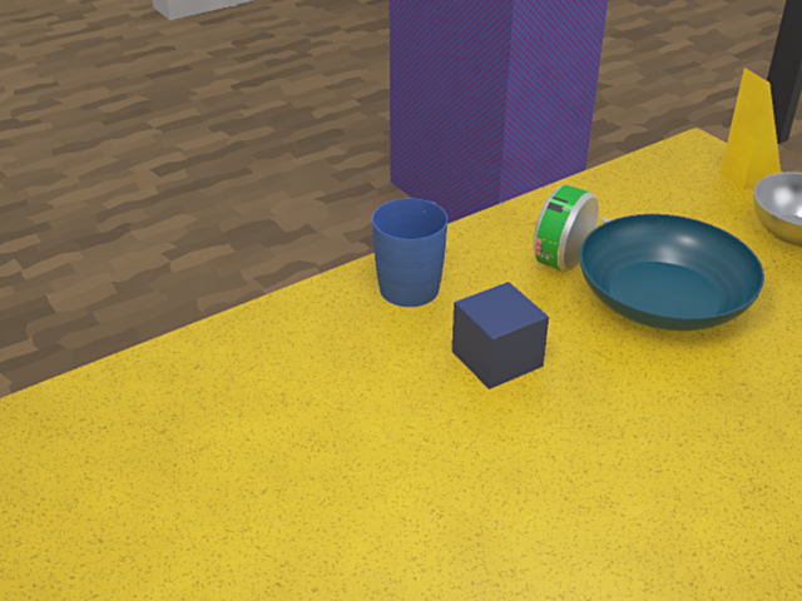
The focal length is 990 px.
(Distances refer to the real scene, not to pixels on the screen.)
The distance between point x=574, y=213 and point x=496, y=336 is 19.0 cm.
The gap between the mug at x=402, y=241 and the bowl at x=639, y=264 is 13.1 cm.
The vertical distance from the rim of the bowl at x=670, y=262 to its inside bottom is 3.8 cm.
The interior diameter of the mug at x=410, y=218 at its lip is 7.0 cm.
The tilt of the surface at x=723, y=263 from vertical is 47 degrees.
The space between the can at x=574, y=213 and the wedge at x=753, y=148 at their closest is 22.6 cm.
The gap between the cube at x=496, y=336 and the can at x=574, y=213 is 9.0 cm.
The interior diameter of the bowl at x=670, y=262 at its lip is 17.0 cm.
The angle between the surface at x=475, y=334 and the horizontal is 90 degrees.
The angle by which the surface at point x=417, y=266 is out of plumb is 3 degrees.
